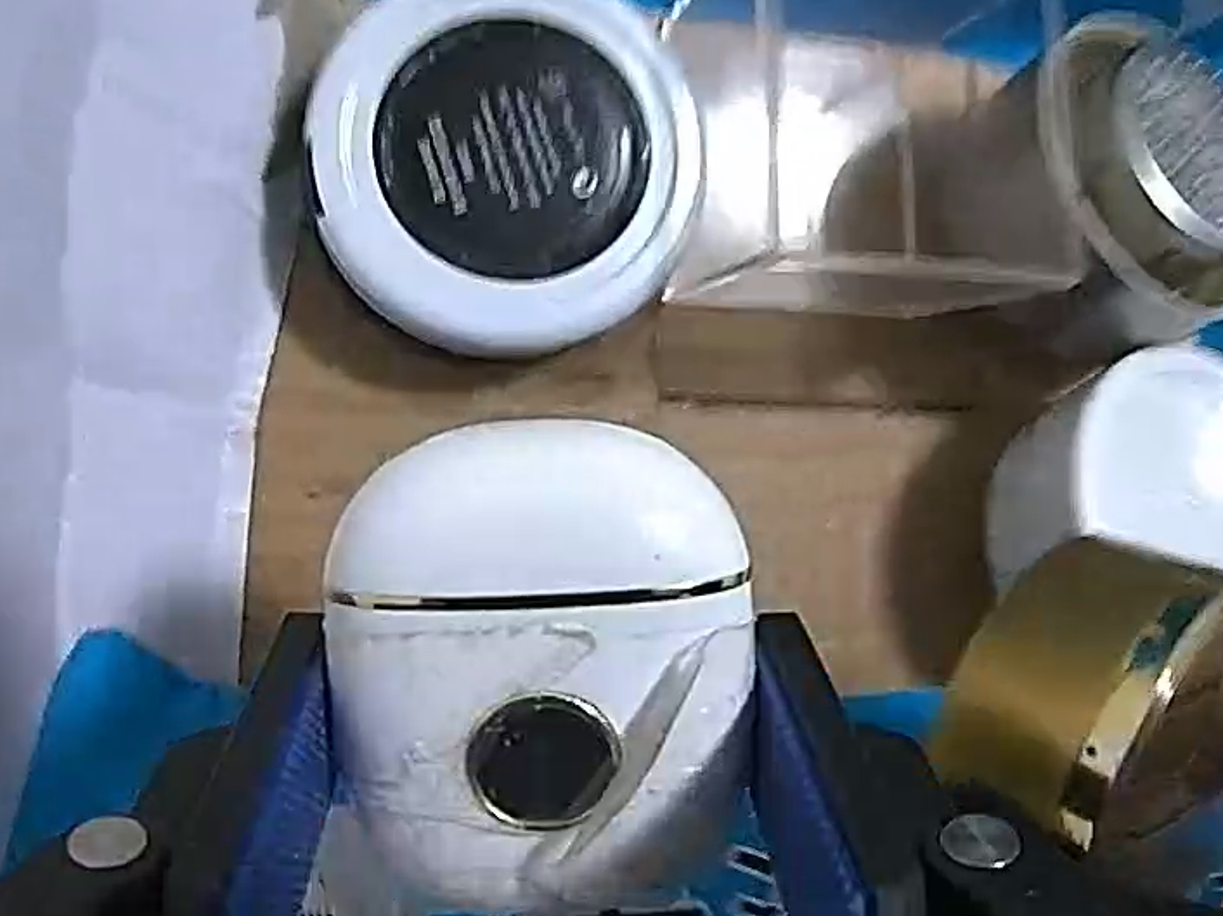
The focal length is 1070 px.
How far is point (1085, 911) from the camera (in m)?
0.06
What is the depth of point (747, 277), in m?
0.22
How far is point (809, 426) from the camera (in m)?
0.23
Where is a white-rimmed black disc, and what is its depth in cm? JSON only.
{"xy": [503, 151], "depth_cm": 18.8}
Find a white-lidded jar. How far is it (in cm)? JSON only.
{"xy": [1151, 497], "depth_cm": 19.1}
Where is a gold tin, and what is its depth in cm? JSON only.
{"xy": [1099, 690], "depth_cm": 12.2}
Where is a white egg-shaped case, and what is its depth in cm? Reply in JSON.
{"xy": [536, 657], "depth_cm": 10.4}
